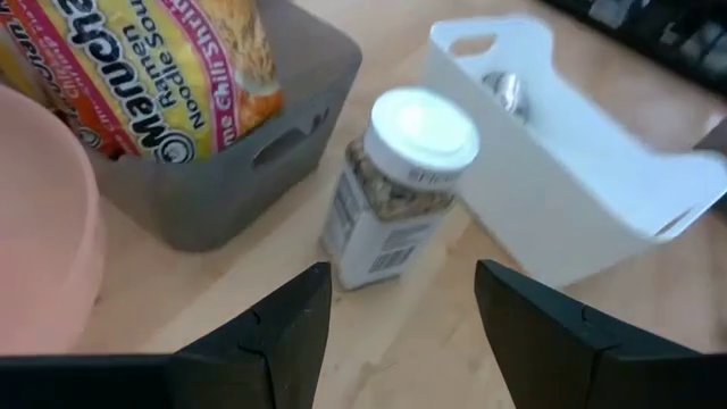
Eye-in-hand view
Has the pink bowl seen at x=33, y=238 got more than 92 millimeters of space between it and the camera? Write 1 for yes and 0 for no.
1

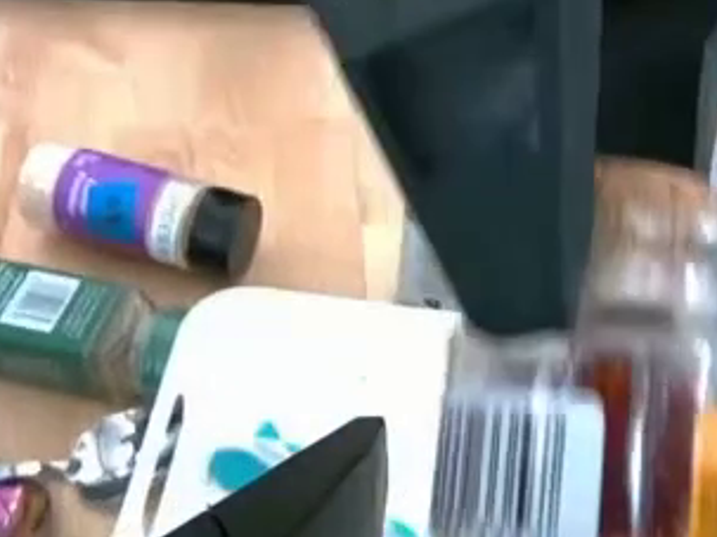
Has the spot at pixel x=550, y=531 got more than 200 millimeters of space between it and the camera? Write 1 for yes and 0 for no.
0

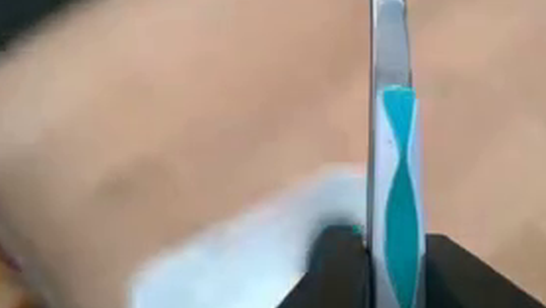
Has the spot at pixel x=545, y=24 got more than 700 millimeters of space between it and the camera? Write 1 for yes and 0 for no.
0

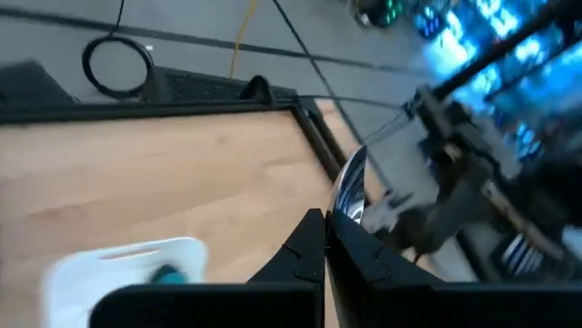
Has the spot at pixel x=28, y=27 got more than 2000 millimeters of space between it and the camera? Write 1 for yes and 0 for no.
0

